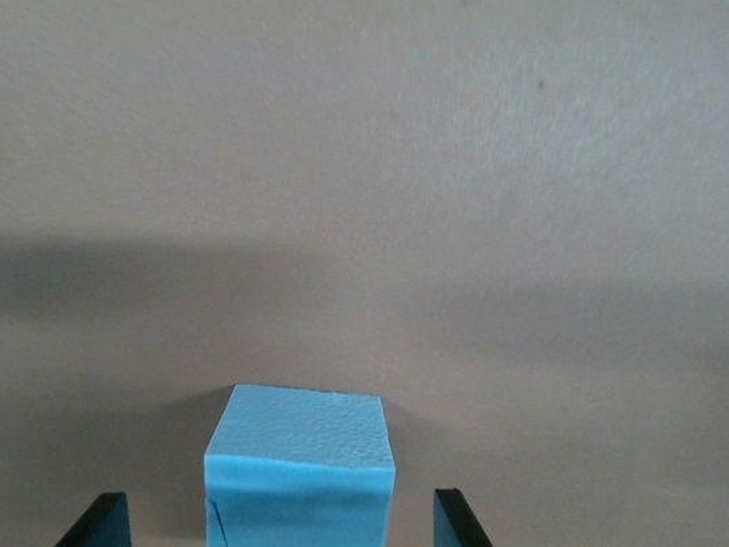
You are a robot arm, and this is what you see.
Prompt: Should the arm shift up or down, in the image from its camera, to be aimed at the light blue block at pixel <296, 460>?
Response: up

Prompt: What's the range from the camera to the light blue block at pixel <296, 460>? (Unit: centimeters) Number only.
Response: 14.8

